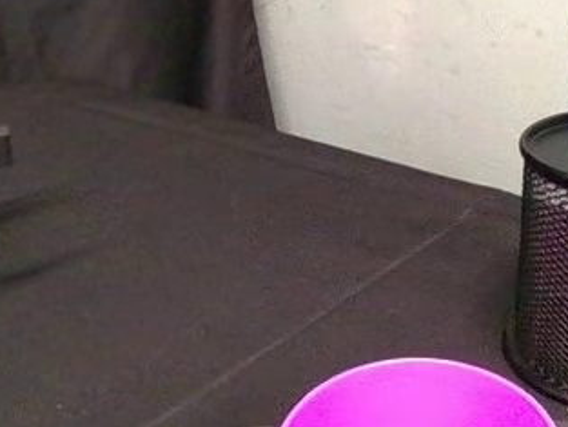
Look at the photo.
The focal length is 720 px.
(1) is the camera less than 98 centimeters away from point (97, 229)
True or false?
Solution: true
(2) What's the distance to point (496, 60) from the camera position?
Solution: Approximately 74.5 centimeters.
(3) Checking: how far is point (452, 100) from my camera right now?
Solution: The depth is 80.8 centimeters.
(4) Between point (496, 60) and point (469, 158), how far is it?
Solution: About 12.6 centimeters.
